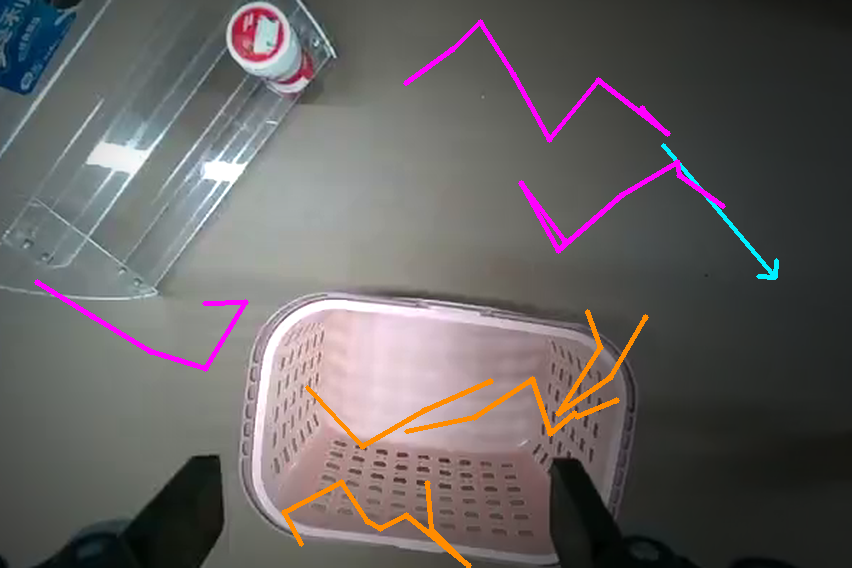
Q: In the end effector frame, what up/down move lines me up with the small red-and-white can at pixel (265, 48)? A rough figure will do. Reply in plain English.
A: The small red-and-white can at pixel (265, 48) is 0.20 m up.
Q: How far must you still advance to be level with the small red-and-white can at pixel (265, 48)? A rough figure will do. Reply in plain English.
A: I'd say 0.33 m.
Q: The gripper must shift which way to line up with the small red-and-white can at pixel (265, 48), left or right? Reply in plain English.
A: Left, no doubt.
